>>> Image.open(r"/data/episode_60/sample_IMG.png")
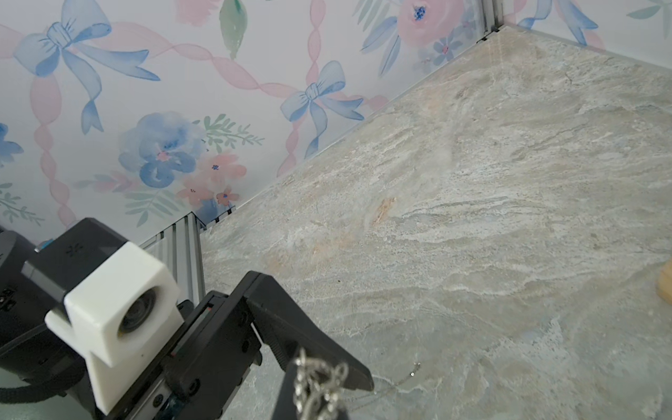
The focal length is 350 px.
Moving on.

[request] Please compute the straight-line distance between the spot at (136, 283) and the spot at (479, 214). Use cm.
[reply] 42.4 centimeters
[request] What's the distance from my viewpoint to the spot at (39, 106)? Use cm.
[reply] 51.2 centimeters
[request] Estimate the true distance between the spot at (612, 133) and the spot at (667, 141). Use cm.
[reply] 5.0 centimeters
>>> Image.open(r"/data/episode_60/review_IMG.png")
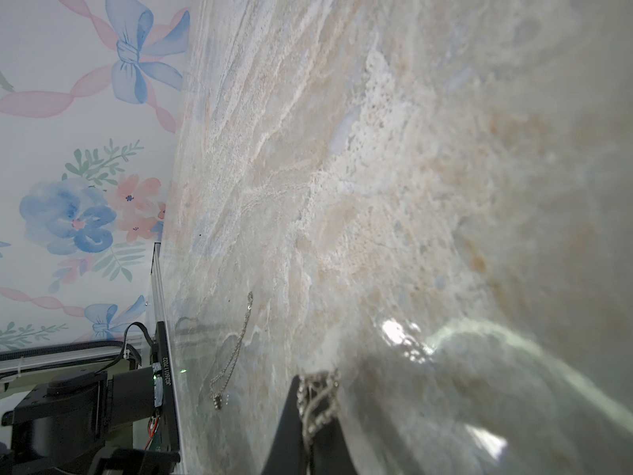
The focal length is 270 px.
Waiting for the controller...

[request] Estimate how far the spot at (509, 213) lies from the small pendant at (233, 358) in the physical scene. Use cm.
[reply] 18.9 centimeters
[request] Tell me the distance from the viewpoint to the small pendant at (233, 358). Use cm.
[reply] 19.3 centimeters
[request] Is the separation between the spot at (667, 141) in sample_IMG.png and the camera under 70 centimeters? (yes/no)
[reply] yes
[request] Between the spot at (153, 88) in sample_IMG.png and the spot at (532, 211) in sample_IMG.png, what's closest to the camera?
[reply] the spot at (532, 211) in sample_IMG.png
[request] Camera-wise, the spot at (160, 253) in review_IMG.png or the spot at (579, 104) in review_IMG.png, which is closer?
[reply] the spot at (579, 104) in review_IMG.png
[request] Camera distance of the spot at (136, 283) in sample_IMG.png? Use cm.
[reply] 13.1 centimeters
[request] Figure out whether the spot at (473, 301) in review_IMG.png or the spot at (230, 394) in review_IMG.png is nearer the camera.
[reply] the spot at (473, 301) in review_IMG.png
